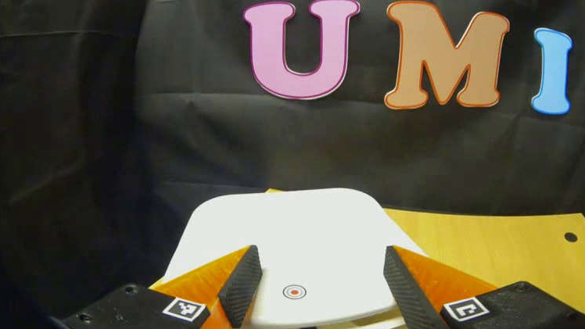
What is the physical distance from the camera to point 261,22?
0.542 metres

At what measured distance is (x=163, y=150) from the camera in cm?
82.8

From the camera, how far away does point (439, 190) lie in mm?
630

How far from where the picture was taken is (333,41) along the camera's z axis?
51.4 cm

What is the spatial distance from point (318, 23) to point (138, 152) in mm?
768

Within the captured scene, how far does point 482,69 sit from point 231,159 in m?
0.796

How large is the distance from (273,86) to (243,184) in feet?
1.307

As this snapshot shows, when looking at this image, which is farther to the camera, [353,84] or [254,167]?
[254,167]

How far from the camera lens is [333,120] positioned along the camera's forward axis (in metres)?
0.623

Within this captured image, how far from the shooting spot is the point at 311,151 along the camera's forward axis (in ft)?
2.279

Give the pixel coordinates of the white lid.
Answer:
(295, 241)

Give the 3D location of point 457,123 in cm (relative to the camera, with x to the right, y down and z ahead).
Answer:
(41.5, -10.9, 51.8)

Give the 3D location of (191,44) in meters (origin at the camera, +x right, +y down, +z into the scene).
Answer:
(-0.329, -0.401, 0.635)

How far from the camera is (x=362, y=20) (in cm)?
46.8

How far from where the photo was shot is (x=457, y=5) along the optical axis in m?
0.366

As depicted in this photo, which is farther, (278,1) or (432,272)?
(278,1)

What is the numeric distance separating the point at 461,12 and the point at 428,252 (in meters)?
0.651

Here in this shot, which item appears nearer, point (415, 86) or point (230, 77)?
point (415, 86)
